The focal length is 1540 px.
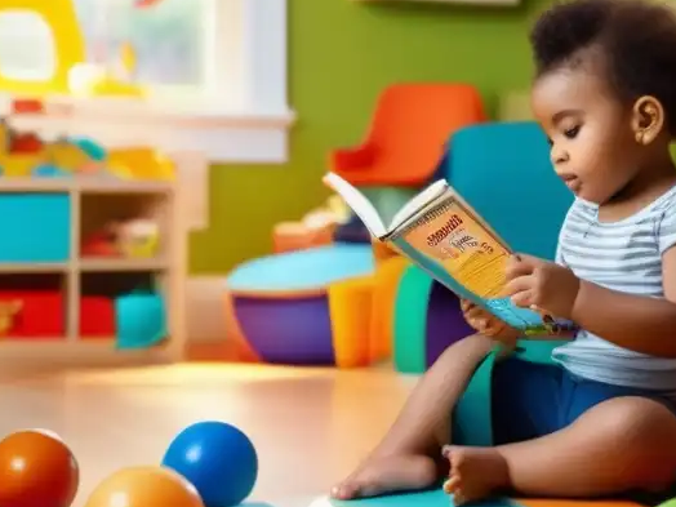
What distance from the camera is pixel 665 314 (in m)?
1.58

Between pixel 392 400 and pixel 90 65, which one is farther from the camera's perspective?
pixel 90 65

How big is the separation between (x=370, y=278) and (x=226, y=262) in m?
1.00

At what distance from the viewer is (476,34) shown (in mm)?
4649

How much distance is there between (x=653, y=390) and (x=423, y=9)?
3.03m

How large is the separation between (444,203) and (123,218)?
2591mm

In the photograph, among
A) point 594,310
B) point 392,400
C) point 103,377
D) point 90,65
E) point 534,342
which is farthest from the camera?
point 90,65

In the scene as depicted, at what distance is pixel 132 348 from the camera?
3.72 m

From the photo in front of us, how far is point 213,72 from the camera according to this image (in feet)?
14.4

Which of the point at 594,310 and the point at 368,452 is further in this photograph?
the point at 368,452

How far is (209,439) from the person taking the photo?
1742 millimetres

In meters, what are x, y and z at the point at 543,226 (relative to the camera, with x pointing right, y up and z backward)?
(0.35, 0.05, -2.62)

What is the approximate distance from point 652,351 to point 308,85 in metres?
2.95

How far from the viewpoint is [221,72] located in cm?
440

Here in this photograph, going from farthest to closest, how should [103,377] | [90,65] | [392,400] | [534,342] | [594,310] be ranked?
[90,65], [103,377], [392,400], [534,342], [594,310]

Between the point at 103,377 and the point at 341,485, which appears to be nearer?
the point at 341,485

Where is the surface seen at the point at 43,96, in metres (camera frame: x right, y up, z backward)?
(-0.78, 0.42, -4.10)

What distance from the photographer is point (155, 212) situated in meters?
3.88

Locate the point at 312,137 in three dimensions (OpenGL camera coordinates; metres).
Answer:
(-0.07, 0.34, -4.47)

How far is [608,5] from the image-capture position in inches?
67.5

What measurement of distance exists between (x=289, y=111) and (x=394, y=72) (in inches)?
14.5

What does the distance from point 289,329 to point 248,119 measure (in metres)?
1.01

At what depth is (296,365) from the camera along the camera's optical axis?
3.53 meters
